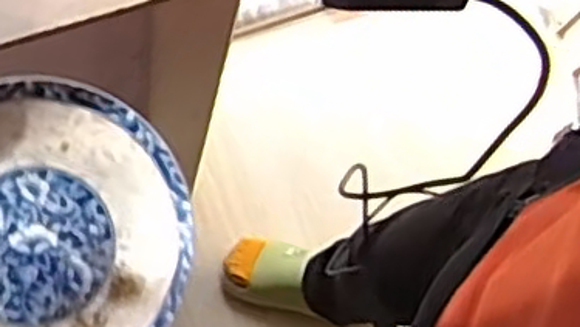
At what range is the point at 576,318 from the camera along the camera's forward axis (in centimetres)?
31.6

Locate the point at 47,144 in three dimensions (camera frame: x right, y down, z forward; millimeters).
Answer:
(-120, -9, 448)

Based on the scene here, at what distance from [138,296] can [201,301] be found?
916mm

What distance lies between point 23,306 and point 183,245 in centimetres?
8.1

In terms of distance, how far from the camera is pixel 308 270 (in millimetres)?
1313

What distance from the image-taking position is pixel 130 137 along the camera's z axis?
1.454 feet

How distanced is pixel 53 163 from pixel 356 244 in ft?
1.762

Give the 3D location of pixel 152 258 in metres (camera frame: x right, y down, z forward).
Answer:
(-0.065, 0.045, 0.434)

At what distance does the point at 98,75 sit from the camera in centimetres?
63.6

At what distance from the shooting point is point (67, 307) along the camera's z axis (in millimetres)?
429

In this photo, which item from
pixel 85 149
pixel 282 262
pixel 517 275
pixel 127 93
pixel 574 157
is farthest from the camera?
pixel 282 262

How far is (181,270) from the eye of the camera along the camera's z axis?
42.2 cm

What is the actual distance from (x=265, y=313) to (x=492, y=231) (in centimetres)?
80.8

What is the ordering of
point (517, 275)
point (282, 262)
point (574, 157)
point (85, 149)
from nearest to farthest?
point (517, 275) < point (85, 149) < point (574, 157) < point (282, 262)

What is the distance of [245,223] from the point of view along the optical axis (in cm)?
136.0

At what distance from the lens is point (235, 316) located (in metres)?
1.346

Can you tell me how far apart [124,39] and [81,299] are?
244 millimetres

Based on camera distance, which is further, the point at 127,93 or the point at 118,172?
the point at 127,93

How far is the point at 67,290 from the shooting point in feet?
1.413

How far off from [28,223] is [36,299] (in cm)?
3.7

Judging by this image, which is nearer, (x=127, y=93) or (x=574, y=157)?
(x=574, y=157)

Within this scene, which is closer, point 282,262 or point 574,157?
point 574,157

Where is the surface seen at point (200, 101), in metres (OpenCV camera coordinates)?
(-0.074, -0.051, 0.763)
